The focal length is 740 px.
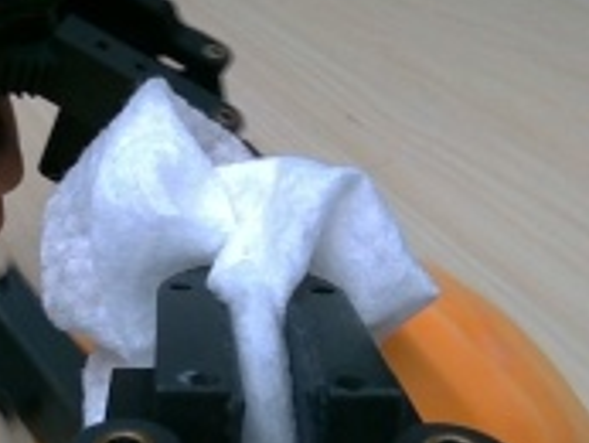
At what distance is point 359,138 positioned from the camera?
1.326ft

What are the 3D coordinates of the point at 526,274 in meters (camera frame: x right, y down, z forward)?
(0.093, 0.022, 0.323)

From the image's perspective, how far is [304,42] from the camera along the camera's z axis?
1.637 ft

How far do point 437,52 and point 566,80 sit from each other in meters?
0.08

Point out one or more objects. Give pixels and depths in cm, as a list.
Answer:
- white wipe (216, 230): 8.9 cm

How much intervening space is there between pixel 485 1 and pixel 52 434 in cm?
50.9

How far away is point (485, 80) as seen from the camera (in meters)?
0.47

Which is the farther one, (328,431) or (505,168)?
(505,168)

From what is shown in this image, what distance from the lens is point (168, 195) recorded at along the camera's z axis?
0.289 ft

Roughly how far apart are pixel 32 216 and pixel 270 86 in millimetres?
173

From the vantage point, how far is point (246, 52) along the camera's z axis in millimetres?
484

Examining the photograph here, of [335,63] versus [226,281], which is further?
[335,63]

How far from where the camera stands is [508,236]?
343 mm

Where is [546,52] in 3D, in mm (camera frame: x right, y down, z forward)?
(153, -103, 499)

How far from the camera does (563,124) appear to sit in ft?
1.40

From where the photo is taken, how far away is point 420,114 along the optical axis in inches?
16.91

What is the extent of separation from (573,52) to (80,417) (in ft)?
1.49

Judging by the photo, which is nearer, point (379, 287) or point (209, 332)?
point (209, 332)
